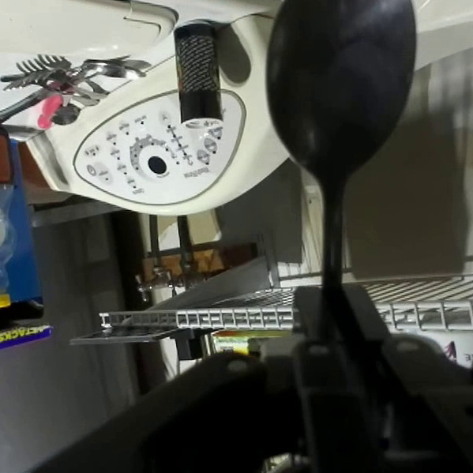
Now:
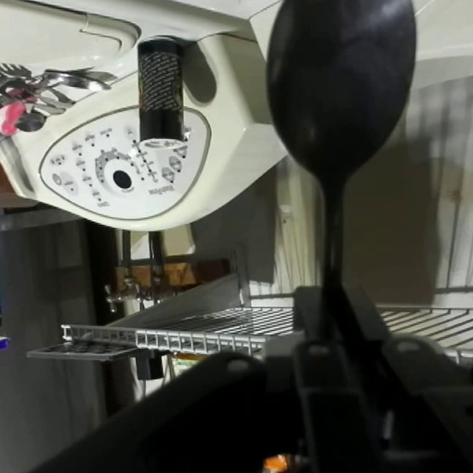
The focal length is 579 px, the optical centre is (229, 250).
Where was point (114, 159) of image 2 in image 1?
[148, 146]
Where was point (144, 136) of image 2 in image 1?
[185, 117]
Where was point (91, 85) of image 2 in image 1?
[128, 74]
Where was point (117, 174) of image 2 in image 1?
[152, 160]
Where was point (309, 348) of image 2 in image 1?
on the gripper
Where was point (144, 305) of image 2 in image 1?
[176, 291]
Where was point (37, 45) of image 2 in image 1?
[82, 35]
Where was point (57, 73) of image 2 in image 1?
[96, 62]
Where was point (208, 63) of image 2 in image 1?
[242, 44]
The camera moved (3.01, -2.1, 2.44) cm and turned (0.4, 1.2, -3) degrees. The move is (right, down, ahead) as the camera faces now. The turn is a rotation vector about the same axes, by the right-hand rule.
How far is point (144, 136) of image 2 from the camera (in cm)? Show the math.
Match in image 1: (185, 117)
Lens distortion: small
With the camera's turn undone = (185, 117) rotated by (-0.4, -1.2, 3) degrees = (180, 119)
Disparity in x = 180 − 144 = 36 px
Pixels from centre = 180 − 229 = -49 px
Depth = (focal length × move right − pixels from centre × move ahead) / disparity = (579 × 3.01 − (-49) × 2.44) / 36 = (1742.79 − (-119.56)) / 36 = 1862.35 / 36 = 51.7 cm
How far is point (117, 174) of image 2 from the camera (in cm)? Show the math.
Match in image 1: (152, 160)
Lens distortion: small
With the camera's turn undone = (152, 160) rotated by (-0.4, -1.2, 3) degrees = (144, 160)
Disparity in x = 144 − 117 = 27 px
Pixels from centre = 144 − 229 = -85 px
Depth = (focal length × move right − pixels from centre × move ahead) / disparity = (579 × 3.01 − (-85) × 2.44) / 27 = (1742.79 − (-207.4)) / 27 = 1950.19 / 27 = 72.2 cm
